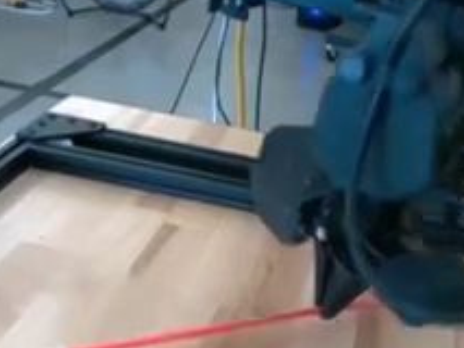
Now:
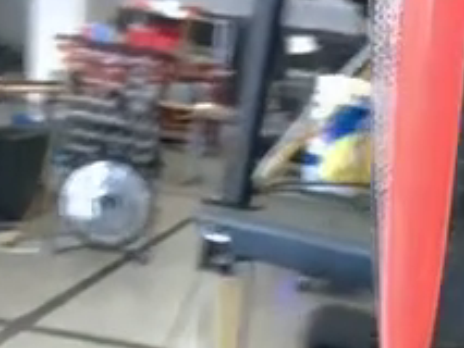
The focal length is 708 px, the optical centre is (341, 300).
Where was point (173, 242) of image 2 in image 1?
[191, 5]
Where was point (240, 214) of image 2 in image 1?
out of view
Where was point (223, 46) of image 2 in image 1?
out of view
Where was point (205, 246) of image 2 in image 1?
out of view
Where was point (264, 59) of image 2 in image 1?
out of view
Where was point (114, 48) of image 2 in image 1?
out of view
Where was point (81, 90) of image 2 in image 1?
out of view
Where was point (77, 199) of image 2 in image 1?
out of view
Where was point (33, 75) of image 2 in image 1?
out of view
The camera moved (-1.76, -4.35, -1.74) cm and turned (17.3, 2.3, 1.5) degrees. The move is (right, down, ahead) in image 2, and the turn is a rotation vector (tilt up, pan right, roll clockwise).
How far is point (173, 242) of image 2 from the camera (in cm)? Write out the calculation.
Match in image 1: (191, 5)
Lens distortion: small
Corrected for the turn = (191, 5) rotated by (-17.3, -2.3, -1.5) degrees = (168, 237)
Shift in x = 168 - 173 = -5 px, too small to triangulate
Depth by eye ≈ 456.8 cm
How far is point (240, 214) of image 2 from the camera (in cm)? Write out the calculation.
Match in image 1: out of view, so can't triangulate
Depth by eye ≈ 104.6 cm
